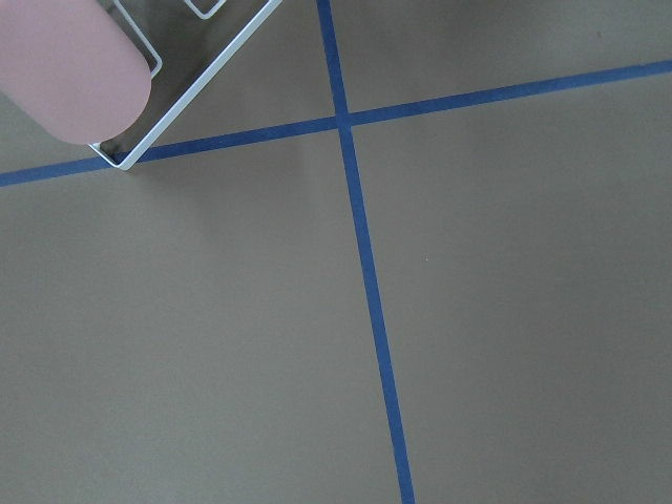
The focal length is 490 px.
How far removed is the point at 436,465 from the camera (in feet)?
1.232

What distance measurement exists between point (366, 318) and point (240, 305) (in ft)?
0.319

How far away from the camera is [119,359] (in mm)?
374

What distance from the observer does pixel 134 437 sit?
1.229 ft

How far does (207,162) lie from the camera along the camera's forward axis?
372mm

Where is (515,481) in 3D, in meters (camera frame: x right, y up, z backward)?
(0.138, -0.176, -0.376)

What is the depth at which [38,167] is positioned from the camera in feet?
1.217

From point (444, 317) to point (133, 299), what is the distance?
239mm

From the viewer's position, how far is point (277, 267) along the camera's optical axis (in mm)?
373

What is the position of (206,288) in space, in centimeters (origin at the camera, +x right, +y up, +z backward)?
(-9.9, -2.6, -37.3)

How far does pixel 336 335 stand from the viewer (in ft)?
1.227

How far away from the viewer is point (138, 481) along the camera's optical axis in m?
0.375

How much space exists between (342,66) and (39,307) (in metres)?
0.296

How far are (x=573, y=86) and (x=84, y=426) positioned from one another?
457 millimetres

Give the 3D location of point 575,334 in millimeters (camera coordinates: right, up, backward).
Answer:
(184, -62, -374)

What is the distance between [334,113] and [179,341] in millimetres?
211

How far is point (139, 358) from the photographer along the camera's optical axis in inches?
14.71

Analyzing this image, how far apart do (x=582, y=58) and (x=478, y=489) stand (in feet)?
1.120
